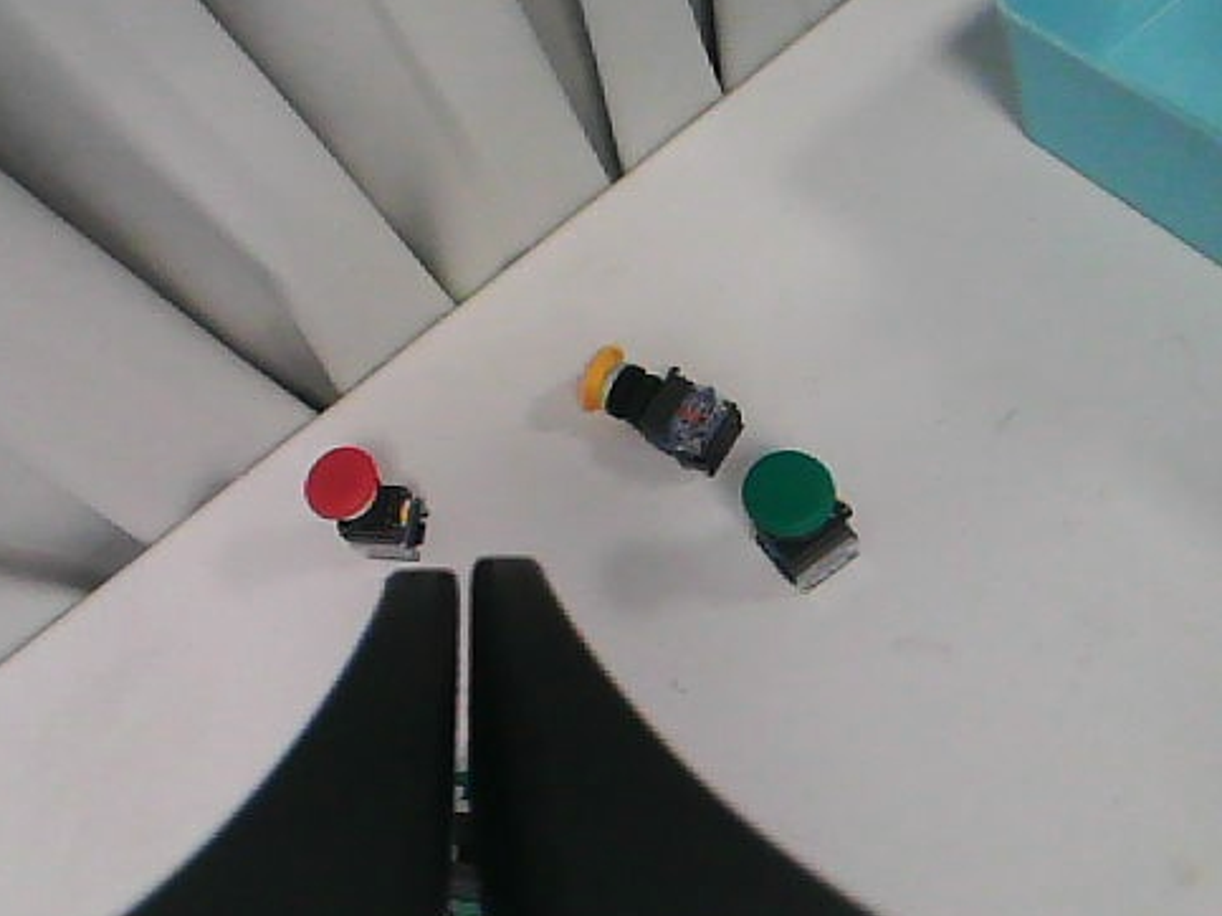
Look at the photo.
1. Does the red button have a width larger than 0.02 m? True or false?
true
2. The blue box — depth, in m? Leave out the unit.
0.654
